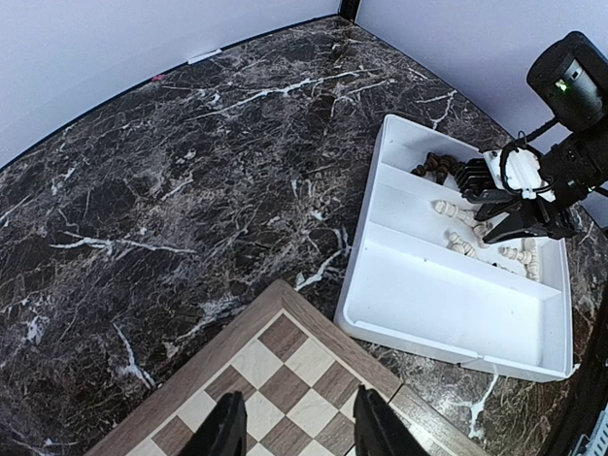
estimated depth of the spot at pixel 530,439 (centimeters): 25.6
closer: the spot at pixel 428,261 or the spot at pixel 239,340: spot at pixel 239,340
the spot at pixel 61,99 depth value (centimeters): 36.0
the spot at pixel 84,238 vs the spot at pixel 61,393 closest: spot at pixel 61,393
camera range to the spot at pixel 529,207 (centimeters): 26.5
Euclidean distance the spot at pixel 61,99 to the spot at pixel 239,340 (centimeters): 41.1
